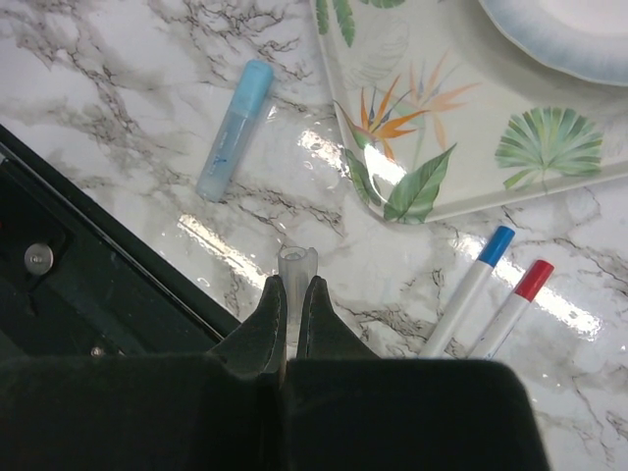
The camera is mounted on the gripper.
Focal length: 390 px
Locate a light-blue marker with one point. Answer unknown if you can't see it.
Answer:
(234, 130)
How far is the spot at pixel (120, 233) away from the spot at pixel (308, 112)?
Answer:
7.7 inches
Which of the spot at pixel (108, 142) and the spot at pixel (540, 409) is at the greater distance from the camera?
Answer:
the spot at pixel (108, 142)
